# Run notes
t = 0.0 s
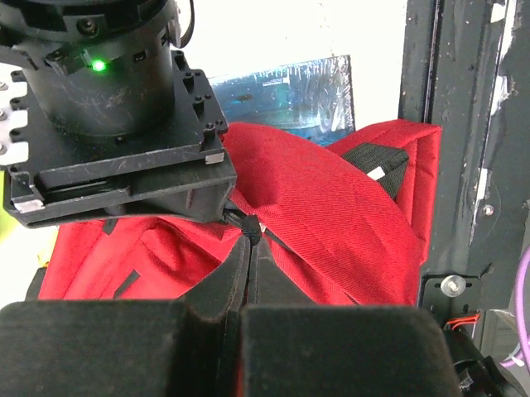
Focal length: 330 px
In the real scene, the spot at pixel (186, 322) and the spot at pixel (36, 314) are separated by 1.6 cm, point to point.
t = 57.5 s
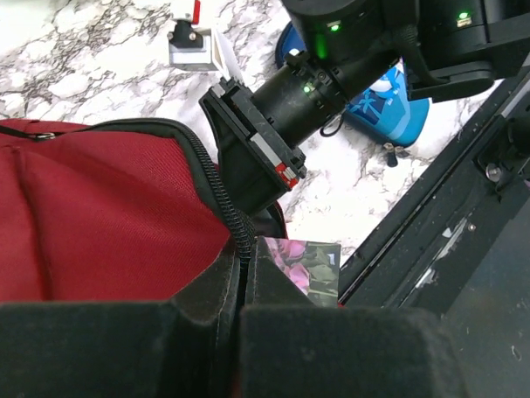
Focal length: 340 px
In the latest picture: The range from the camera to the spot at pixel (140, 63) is 39.2 cm.
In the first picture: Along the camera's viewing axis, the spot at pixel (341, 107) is 32.2 cm out.
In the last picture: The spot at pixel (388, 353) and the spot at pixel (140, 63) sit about 42.8 cm from each other.
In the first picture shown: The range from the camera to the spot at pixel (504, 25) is 31.9 cm.
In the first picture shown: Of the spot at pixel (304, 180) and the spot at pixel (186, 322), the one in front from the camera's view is the spot at pixel (186, 322).
